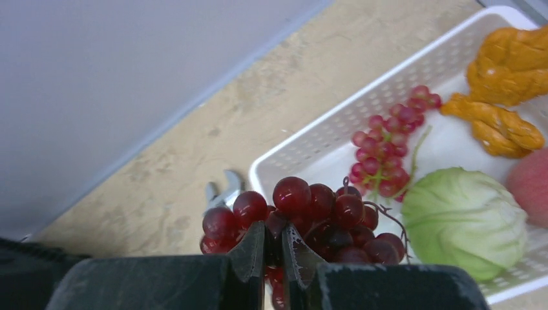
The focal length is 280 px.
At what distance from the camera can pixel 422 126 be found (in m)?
0.33

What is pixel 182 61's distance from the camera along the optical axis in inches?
17.45

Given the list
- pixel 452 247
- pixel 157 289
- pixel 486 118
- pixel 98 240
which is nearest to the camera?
pixel 157 289

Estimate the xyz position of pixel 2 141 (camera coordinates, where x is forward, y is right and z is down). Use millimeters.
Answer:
(456, -454, -27)

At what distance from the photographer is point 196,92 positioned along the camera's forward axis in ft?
1.67

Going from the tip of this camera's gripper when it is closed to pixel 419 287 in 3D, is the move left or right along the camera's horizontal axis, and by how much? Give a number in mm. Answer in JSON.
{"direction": "right", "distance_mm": 18}

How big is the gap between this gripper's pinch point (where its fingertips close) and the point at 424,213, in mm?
157

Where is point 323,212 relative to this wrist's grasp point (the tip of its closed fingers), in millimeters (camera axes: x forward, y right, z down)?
(1, 26, -8)

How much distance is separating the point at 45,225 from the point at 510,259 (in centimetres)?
89.7

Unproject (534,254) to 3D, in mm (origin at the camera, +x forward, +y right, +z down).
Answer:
(240, 221, 84)

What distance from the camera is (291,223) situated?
13.4cm

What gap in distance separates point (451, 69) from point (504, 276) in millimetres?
210

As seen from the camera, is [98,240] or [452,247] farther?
[98,240]

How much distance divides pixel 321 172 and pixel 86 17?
1.153 ft

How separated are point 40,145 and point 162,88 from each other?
0.801 ft

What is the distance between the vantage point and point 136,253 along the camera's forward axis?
0.51 metres

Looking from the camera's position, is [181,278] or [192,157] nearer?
[181,278]

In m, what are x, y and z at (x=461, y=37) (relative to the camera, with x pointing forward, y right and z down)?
(0.265, 0.174, -0.116)

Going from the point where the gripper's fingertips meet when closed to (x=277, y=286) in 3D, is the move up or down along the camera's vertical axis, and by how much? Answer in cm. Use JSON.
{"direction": "down", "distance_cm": 1.9}

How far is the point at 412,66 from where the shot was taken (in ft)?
0.90

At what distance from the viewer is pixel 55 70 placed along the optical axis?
0.38 m

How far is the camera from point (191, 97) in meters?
0.52

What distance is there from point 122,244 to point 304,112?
43.0 cm

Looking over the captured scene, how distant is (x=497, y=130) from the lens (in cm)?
27.0

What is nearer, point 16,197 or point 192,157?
point 192,157

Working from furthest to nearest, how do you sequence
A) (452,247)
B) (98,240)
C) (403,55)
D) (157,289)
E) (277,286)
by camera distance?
(98,240)
(403,55)
(452,247)
(277,286)
(157,289)

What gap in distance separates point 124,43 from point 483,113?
0.45 meters
